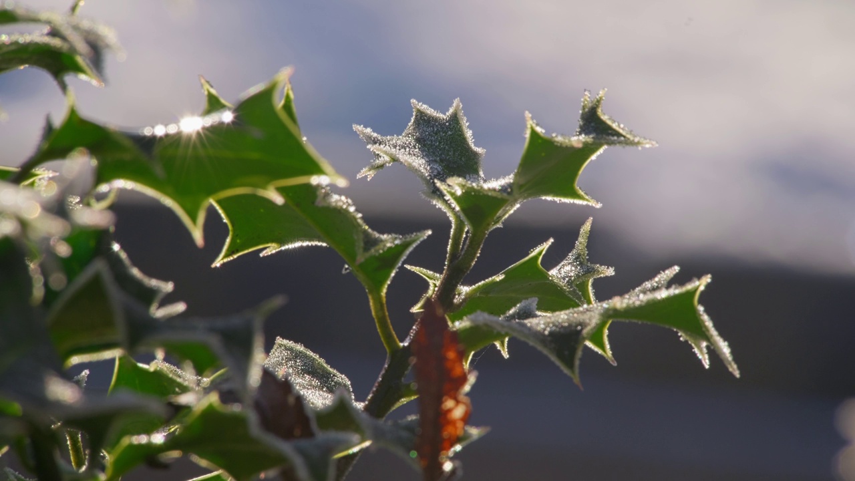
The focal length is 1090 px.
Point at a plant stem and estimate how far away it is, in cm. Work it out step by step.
Location: (381, 398)
Endpoints: (338, 480), (409, 340)
Size in pixels = √((409 − 338)² + (480 − 340)²) = 157 px
Actual size ≈ 2.7 cm
Distance from the camera = focal length × actual size / size in pixels = 1090 × 2.7 / 157 = 18.7 cm
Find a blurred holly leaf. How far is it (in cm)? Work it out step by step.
Location: (198, 153)
Endpoints: (26, 164), (326, 161)
Size in pixels = √((326 − 26)² + (164 − 161)²) = 300 px
Actual size ≈ 4.3 cm
Distance from the camera = focal length × actual size / size in pixels = 1090 × 4.3 / 300 = 15.6 cm
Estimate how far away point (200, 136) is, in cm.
15.8
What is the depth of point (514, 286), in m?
0.210
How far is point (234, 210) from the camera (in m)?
0.193
